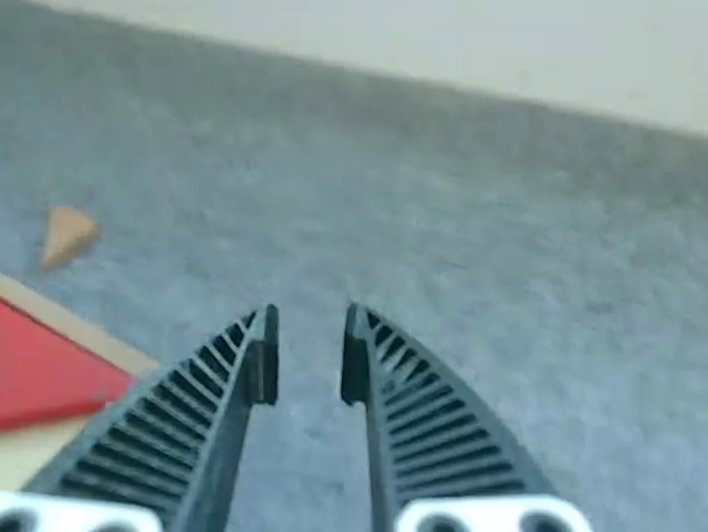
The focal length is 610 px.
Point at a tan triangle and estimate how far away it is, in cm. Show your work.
Position in the image: (68, 234)
Opposite edges: (45, 236), (90, 243)
Span in the image = sqrt((90 - 45)^2 + (243 - 236)^2) = 46 px
Actual span: about 2.1 cm
Distance = focal length * actual span / span in the image = 610 * 2.1 / 46 = 27.8 cm
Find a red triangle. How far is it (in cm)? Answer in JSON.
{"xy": [23, 371], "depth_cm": 22.4}
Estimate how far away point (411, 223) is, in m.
0.329
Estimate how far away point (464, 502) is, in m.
0.075
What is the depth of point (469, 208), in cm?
34.6
